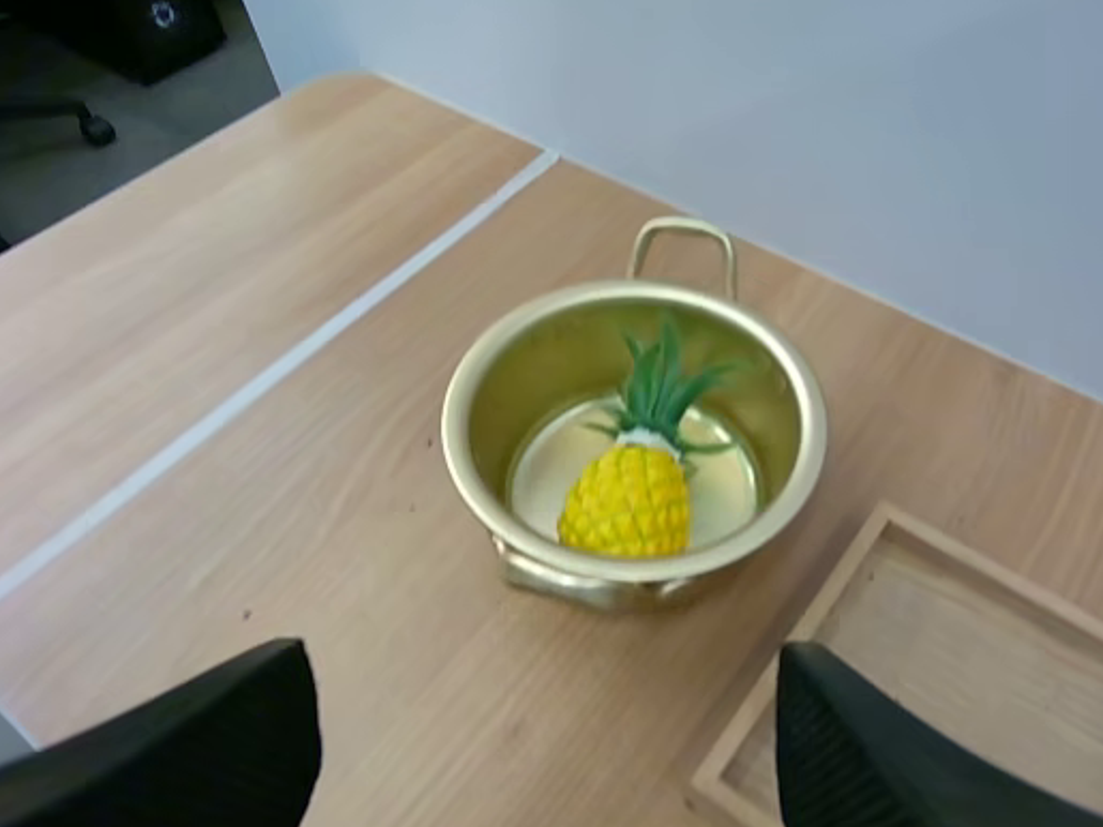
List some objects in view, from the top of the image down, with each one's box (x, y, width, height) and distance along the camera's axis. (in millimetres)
gold metal pot: [441, 216, 386, 392], 410 mm
yellow toy pineapple: [559, 321, 169, 236], 354 mm

